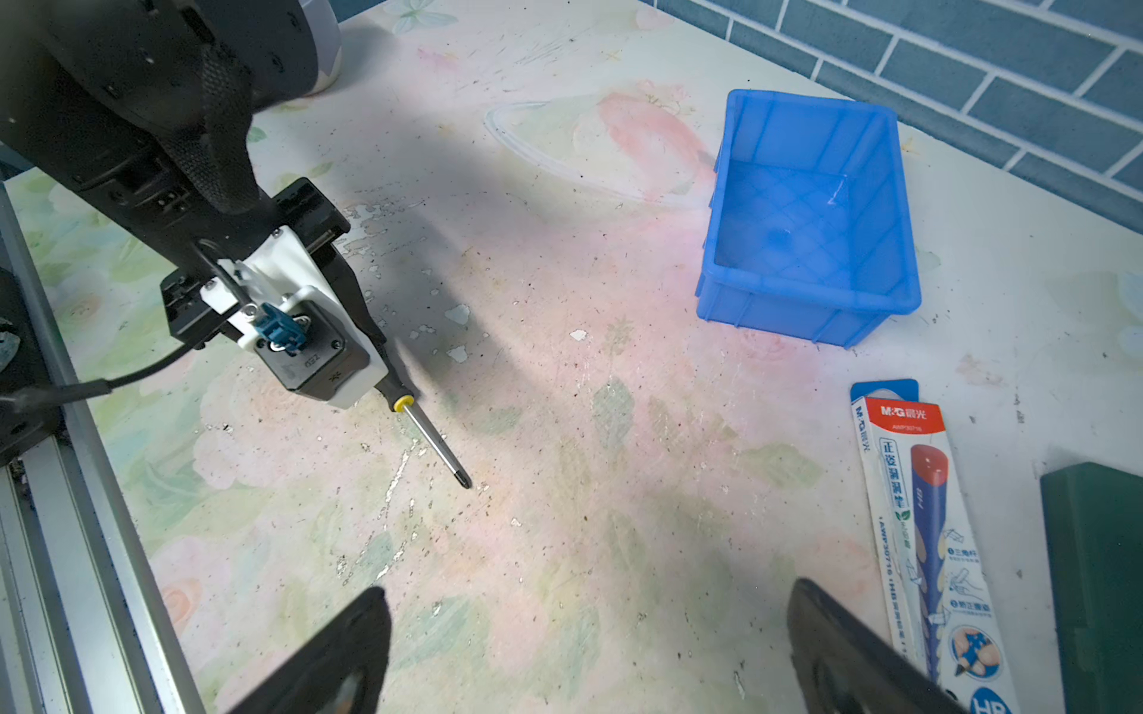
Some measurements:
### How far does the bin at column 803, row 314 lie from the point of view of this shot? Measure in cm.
About 28.3 cm from the camera.

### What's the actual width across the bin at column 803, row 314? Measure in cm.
I'd put it at 13.7 cm.

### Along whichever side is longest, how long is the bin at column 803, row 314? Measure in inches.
That's around 7.9 in.

